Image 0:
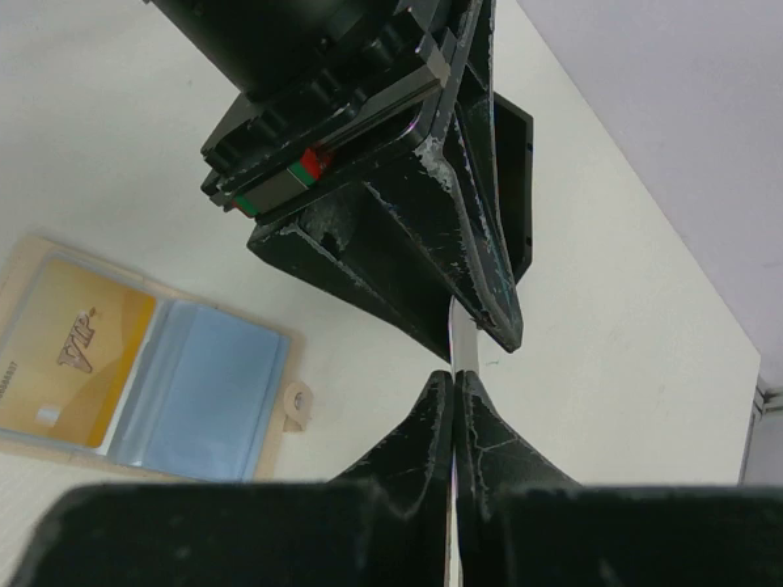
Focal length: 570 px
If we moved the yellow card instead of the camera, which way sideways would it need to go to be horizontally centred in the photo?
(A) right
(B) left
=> A
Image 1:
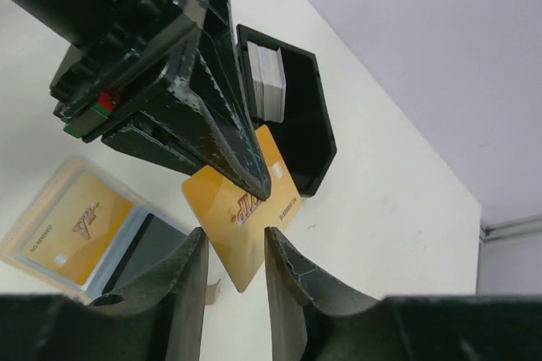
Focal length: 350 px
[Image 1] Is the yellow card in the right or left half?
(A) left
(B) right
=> A
